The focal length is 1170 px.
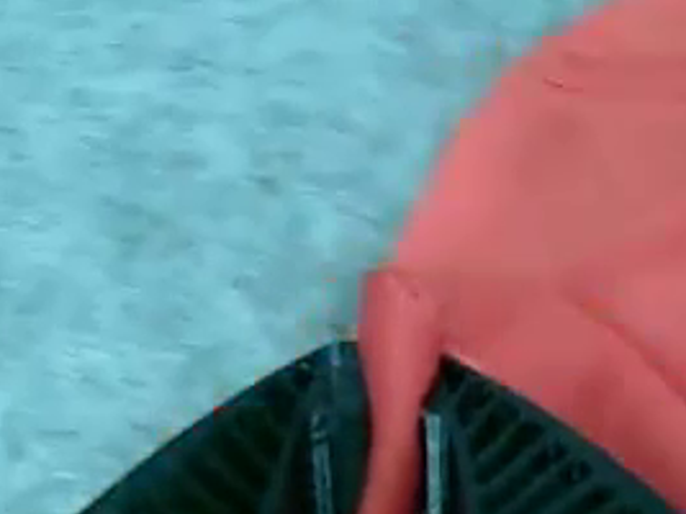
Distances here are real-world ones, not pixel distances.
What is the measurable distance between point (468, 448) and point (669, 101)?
0.090 metres

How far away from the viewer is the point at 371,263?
0.214 meters

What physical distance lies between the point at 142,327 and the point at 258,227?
0.088ft

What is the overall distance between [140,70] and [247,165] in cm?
2.5

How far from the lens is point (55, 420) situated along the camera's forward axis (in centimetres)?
21.1

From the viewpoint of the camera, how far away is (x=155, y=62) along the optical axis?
205mm

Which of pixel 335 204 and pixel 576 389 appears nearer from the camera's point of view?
pixel 576 389

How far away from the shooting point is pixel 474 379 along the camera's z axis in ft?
0.417

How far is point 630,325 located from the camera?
0.174 m

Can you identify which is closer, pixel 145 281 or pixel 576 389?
pixel 576 389

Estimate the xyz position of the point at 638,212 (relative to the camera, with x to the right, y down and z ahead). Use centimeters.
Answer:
(4.6, -0.7, 17.8)

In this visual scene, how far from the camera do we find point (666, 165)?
179mm

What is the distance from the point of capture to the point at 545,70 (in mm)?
189

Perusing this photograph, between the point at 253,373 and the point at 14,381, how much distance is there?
0.041 metres

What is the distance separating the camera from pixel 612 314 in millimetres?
175

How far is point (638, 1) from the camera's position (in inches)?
7.50

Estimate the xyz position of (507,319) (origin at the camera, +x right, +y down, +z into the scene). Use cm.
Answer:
(2.5, 0.9, 17.5)

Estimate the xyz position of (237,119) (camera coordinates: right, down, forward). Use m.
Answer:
(-0.019, -0.024, 0.207)

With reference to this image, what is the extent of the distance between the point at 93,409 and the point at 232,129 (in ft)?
0.180
